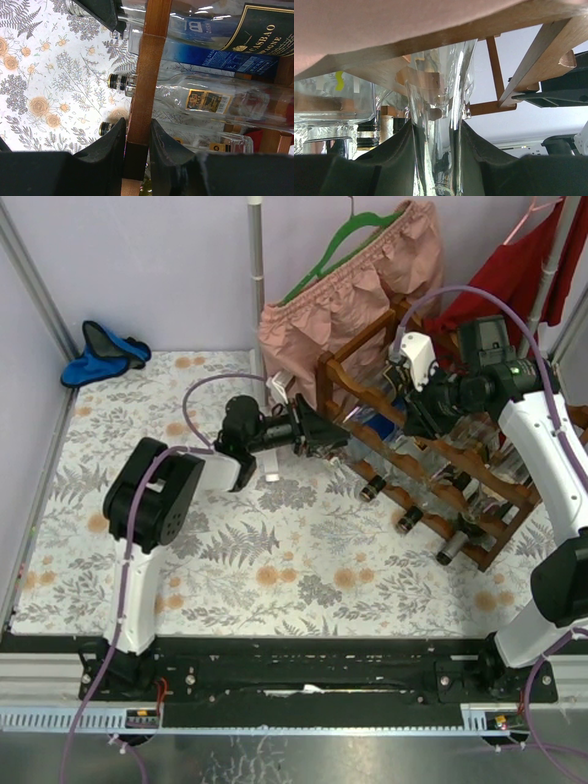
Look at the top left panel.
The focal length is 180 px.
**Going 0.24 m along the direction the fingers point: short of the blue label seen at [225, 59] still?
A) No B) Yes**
A

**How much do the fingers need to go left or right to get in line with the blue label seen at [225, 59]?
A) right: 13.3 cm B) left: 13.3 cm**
A

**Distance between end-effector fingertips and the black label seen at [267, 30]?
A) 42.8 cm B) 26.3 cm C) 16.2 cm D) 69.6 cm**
C

